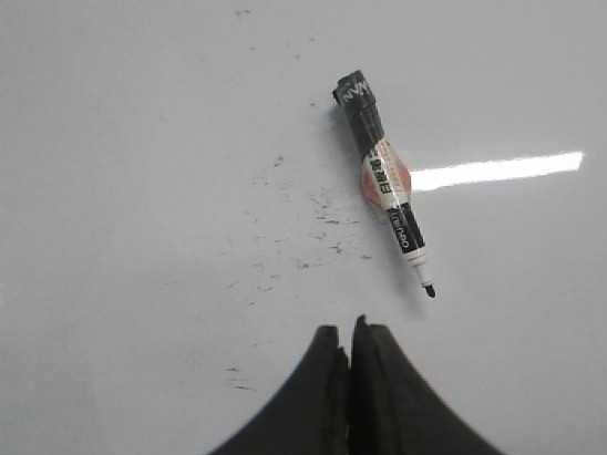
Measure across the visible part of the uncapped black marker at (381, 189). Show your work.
Actual size ~ 2.8 cm
Edges: (366, 196), (410, 177)
Size in the image = sqrt((410 - 366)**2 + (196 - 177)**2) = 48 px
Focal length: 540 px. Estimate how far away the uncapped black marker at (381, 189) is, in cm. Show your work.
Depth = focal length * actual size / size in the image = 540 * 2.8 / 48 = 31.5 cm
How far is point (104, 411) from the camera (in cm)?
35.0
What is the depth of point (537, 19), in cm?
32.9
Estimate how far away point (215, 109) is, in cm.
33.8
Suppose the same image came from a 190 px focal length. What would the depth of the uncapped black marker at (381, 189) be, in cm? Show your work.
Depth = focal length * actual size / size in the image = 190 * 2.8 / 48 = 11.1 cm
